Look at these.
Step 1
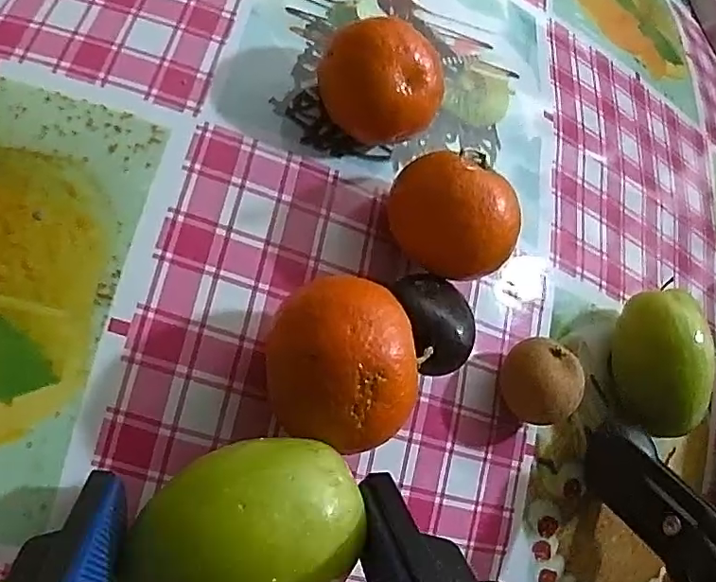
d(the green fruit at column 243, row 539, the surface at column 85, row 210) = 8.8 centimeters.
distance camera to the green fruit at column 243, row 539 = 9.0 centimeters.
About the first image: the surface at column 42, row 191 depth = 12.6 centimeters.
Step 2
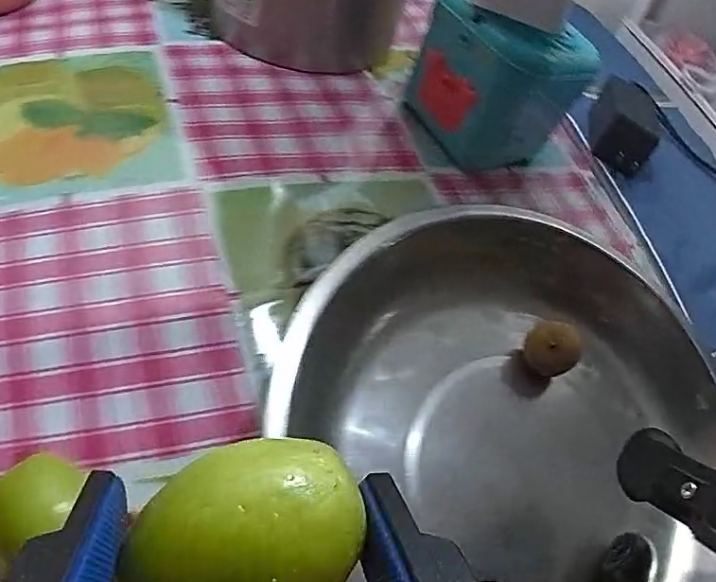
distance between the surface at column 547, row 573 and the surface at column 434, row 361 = 10.1 centimeters.
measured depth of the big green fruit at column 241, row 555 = 8.9 centimeters.
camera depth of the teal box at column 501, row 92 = 27.1 centimeters.
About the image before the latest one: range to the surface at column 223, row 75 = 15.6 centimeters.
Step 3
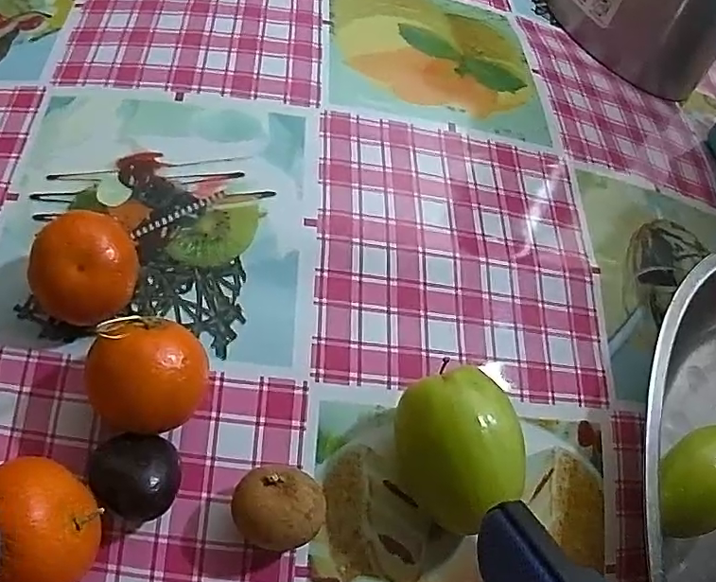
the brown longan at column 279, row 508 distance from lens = 14.7 centimeters.
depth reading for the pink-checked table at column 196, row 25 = 25.4 centimeters.
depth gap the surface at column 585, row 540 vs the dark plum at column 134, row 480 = 4.4 centimeters.
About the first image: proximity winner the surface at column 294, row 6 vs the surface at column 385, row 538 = The surface at column 385, row 538.
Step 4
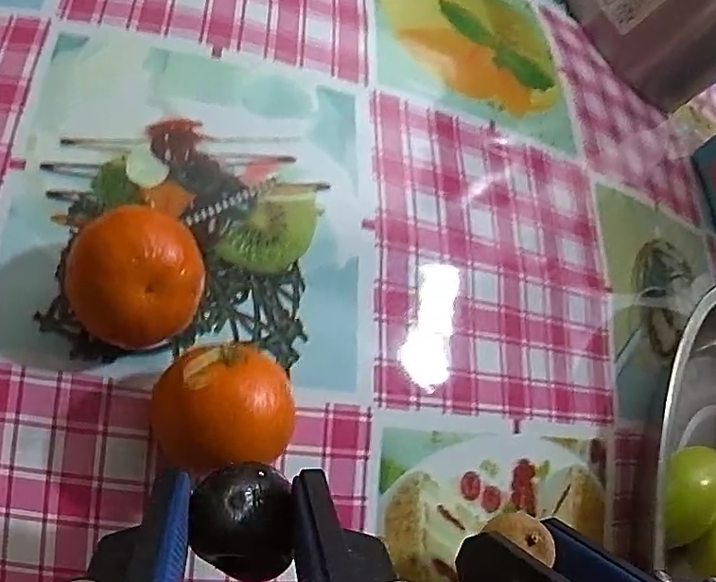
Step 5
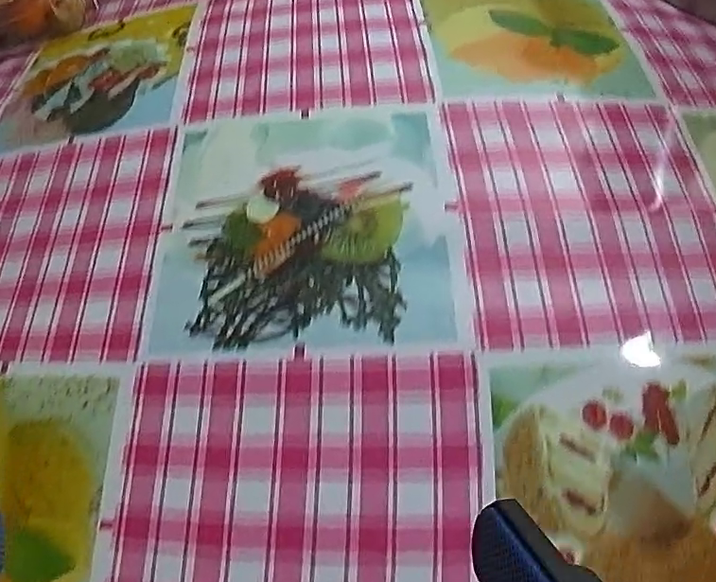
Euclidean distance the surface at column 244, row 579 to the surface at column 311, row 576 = 2.1 centimeters.
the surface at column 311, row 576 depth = 16.1 centimeters.
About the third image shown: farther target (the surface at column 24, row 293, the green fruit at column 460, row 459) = The surface at column 24, row 293.
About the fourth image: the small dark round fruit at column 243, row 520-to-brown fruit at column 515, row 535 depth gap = 4.5 centimeters.
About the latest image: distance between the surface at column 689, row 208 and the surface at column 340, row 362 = 16.5 centimeters.
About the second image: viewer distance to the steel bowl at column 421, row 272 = 24.5 centimeters.
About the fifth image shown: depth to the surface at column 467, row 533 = 16.6 centimeters.
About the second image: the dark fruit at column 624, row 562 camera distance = 19.9 centimeters.
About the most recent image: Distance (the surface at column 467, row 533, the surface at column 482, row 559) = 6.4 centimeters.
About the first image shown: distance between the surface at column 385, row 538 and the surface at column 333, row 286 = 5.2 centimeters.
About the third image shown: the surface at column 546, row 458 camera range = 19.7 centimeters.
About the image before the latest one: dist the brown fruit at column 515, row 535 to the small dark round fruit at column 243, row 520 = 8.6 centimeters.
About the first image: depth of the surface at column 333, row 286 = 12.1 centimeters.
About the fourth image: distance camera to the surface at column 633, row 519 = 22.5 centimeters.
